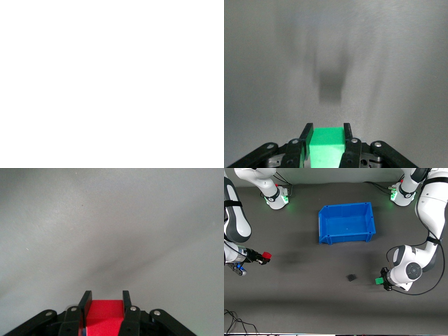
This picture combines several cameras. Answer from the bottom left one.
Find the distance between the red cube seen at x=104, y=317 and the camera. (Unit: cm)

It's roughly 12.5 cm from the lens.

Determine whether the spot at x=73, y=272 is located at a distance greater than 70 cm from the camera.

No

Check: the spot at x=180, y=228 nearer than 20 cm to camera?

No

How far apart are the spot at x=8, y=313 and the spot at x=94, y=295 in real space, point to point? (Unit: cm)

I get 32.4 cm.

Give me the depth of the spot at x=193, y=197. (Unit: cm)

It's roughly 27.3 cm from the lens.

